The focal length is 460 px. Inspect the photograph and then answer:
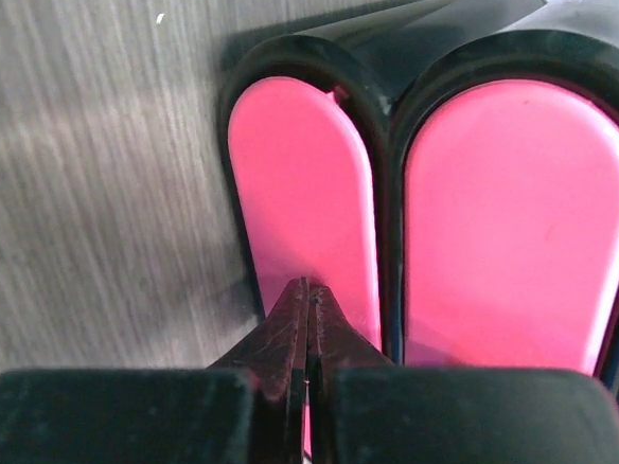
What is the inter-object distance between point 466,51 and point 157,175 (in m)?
0.09

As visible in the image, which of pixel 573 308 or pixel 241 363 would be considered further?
pixel 573 308

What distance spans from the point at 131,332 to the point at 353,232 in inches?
2.92

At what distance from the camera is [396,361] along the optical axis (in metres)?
0.14

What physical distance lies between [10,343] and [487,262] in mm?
117

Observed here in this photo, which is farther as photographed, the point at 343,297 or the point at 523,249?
the point at 343,297

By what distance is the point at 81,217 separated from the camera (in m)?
0.12

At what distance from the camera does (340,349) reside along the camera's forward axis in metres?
0.09

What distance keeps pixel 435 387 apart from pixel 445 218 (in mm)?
82

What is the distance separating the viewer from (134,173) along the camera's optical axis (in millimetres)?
129

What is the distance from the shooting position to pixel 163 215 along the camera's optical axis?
14.0 cm

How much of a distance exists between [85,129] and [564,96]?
10.8 cm

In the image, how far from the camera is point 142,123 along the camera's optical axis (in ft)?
0.42

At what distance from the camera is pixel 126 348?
0.14m

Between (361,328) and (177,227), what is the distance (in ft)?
0.22

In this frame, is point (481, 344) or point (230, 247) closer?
point (481, 344)

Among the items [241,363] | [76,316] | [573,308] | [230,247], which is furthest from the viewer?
[230,247]

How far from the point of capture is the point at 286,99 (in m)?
0.12

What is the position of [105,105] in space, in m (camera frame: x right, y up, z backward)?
(-0.052, 0.032, -0.118)

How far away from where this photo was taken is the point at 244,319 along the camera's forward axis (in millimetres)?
183

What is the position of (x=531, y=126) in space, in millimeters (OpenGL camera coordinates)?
(44, 21, -91)

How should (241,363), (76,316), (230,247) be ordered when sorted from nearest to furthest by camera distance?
(241,363) < (76,316) < (230,247)

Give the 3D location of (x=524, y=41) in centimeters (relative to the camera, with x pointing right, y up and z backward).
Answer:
(4.2, 3.8, -9.0)
